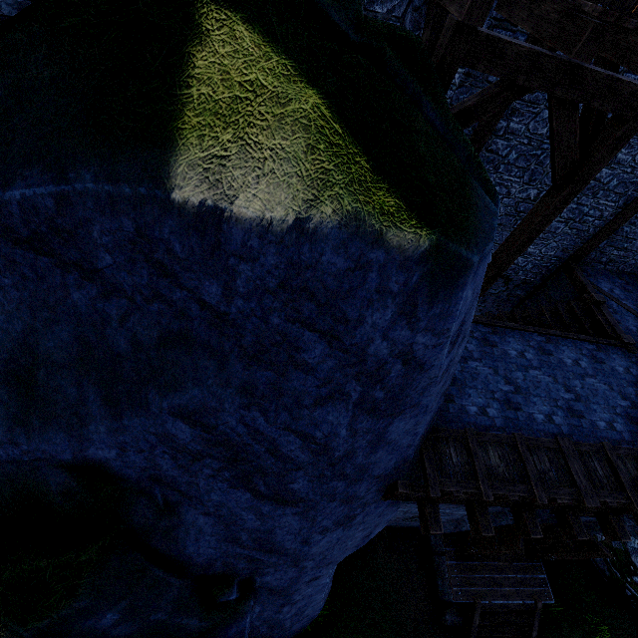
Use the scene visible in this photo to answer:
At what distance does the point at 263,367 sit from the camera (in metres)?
3.26

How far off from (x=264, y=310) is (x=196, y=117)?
1.65 metres

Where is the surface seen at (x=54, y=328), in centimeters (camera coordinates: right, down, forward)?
(-261, 9, 314)

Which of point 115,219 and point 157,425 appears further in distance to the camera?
point 157,425

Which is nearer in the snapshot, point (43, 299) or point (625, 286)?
point (43, 299)

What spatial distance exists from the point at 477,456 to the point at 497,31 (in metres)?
7.82

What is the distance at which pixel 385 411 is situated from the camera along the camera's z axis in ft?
12.9

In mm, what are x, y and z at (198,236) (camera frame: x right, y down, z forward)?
(-1014, -694, 2693)

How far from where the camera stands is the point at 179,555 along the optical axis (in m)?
4.58

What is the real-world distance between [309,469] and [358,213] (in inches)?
124

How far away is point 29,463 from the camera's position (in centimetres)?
358

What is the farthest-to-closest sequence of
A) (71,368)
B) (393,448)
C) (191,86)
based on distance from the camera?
(393,448), (71,368), (191,86)

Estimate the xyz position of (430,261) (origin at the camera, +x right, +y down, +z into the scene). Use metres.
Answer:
(0.98, -0.51, 2.82)

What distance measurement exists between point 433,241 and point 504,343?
593 cm

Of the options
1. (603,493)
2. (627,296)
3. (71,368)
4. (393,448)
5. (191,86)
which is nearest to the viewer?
(191,86)

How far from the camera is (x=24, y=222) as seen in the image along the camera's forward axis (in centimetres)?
269

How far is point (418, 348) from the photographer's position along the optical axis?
3.44m

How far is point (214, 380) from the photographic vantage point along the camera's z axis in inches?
130

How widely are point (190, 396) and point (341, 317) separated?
5.89 feet

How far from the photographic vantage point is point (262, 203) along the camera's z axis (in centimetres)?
252

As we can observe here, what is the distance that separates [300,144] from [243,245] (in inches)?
36.4

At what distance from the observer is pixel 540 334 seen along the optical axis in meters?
7.91

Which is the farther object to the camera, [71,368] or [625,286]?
[625,286]
